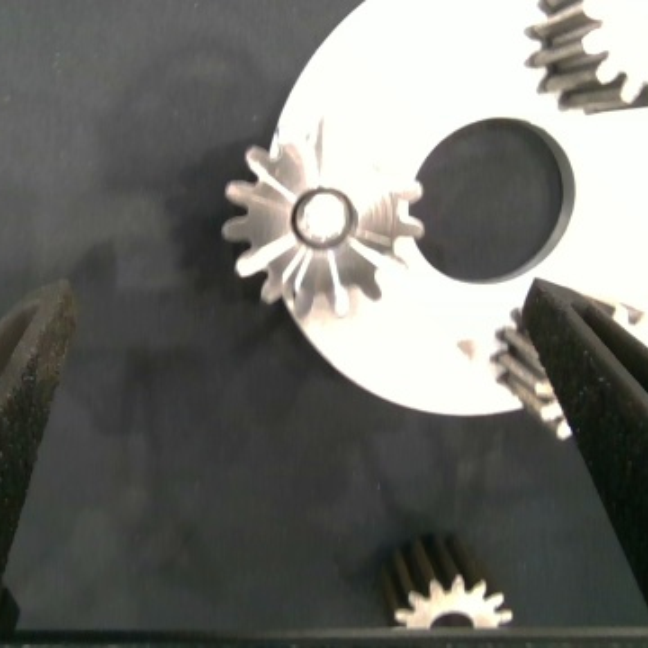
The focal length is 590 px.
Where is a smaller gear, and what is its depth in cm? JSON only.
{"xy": [427, 605], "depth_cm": 19.7}
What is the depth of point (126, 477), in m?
0.211
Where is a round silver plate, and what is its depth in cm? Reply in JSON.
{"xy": [420, 72], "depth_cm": 16.5}
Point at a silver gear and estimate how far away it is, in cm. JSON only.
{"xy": [620, 53], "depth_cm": 14.0}
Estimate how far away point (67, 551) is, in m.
0.221
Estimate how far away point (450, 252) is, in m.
0.186
